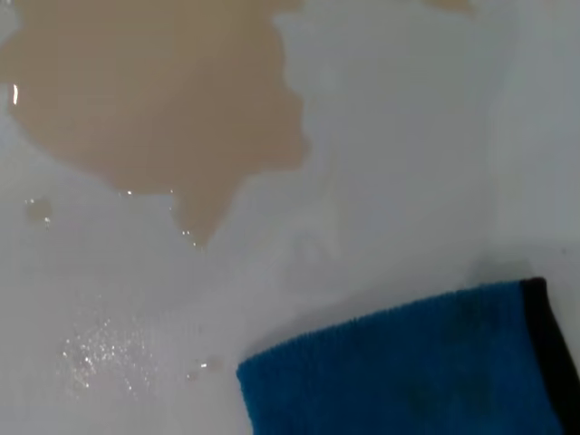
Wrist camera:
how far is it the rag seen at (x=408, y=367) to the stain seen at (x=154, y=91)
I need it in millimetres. about 154 mm
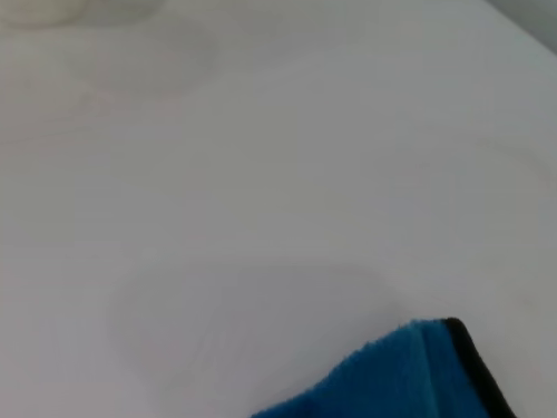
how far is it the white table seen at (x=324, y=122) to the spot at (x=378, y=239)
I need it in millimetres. about 71 mm
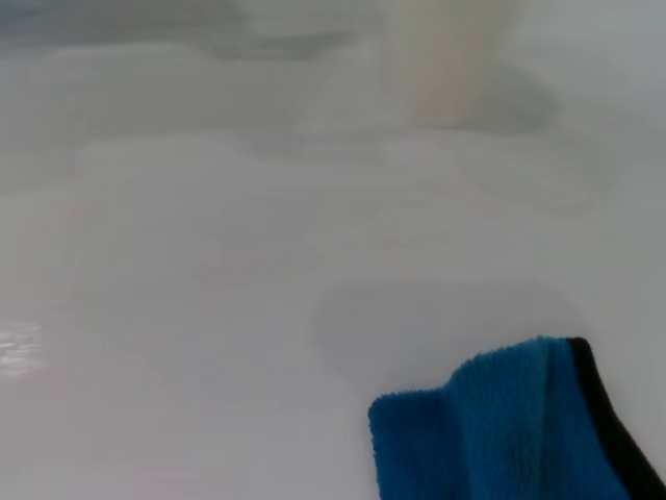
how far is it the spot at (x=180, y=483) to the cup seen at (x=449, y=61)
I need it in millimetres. about 220 mm
